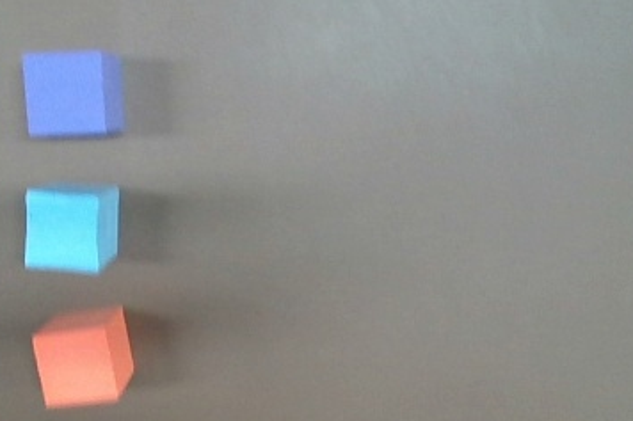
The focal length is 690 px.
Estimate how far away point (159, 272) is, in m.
0.599
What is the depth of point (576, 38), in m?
0.529
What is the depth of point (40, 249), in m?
0.539
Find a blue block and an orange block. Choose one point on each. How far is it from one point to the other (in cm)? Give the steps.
Blue block: pixel (73, 87), depth: about 50.7 cm
Orange block: pixel (84, 363), depth: about 55.6 cm
Difference across the image: about 21.2 cm
Depth difference = 55.6 - 50.7 = 4.9 cm
Straight-line distance = sqrt(difference across the image^2 + depth difference^2) = sqrt(21.2^2 + 4.9^2) = 21.8 cm
